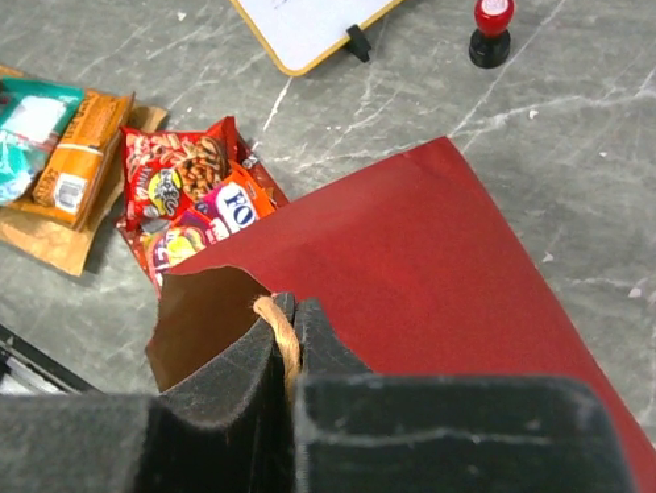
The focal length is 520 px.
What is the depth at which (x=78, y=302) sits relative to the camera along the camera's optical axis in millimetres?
576

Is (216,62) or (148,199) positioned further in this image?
(216,62)

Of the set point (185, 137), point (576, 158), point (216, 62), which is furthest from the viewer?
point (216, 62)

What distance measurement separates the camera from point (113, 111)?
581 millimetres

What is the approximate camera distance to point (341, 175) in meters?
0.545

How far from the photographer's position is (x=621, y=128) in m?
0.497

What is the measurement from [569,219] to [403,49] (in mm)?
251

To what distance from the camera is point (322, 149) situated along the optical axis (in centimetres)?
55.7

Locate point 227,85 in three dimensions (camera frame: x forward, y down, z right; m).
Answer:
(0.603, -0.189, -0.119)

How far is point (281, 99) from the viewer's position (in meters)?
0.583

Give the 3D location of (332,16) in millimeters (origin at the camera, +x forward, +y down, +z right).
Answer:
(545, -244, 5)

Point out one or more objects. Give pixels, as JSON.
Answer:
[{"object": "red paper bag", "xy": [414, 256]}]

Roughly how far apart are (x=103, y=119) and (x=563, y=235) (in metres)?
0.502

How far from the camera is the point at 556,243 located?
48.4cm

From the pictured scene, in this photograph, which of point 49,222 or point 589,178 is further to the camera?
point 49,222

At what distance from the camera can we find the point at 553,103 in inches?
20.33

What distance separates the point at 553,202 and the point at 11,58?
0.709m

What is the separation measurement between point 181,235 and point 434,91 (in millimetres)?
302
